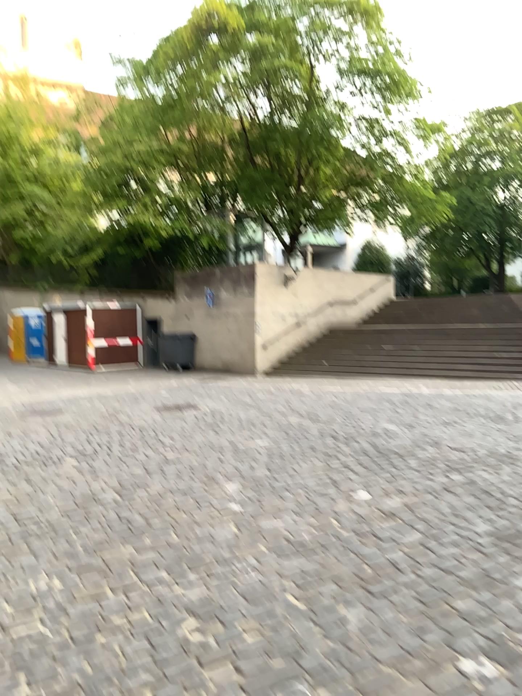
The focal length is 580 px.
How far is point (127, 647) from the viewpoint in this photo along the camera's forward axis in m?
2.57

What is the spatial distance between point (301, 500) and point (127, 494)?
144 centimetres

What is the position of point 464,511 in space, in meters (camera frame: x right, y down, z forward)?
(1.43, 1.17, 4.10)

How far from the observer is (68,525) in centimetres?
416

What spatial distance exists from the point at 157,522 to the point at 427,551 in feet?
6.07

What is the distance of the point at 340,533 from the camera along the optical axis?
380 centimetres

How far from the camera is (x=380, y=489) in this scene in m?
4.71

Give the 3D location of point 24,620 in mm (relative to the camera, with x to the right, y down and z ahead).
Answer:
(-1160, 1337, 2838)

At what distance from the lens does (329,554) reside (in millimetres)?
3469

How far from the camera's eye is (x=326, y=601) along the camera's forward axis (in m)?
2.92

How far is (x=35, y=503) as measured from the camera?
468 cm

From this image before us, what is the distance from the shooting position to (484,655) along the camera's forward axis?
2420 millimetres

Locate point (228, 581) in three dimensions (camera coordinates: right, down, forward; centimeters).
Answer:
(-18, 128, 315)

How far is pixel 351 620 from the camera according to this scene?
2.74m
